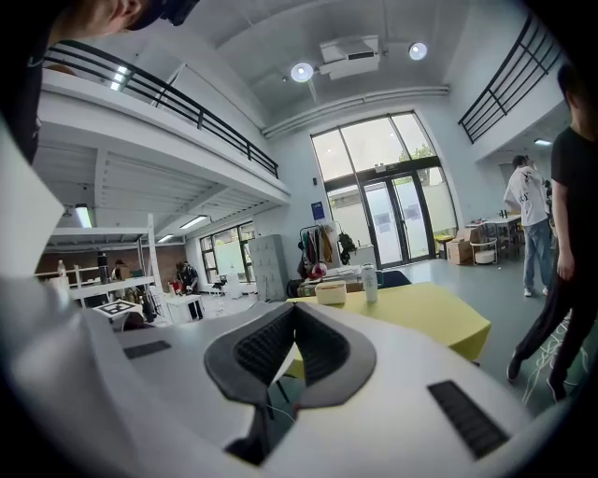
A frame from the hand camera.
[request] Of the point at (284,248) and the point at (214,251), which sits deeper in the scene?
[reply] point at (214,251)
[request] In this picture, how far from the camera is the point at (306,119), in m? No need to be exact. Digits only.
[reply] 3.5
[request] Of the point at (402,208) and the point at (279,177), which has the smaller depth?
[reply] point at (402,208)
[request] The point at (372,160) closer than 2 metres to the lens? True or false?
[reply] false
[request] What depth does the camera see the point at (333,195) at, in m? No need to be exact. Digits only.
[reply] 3.9
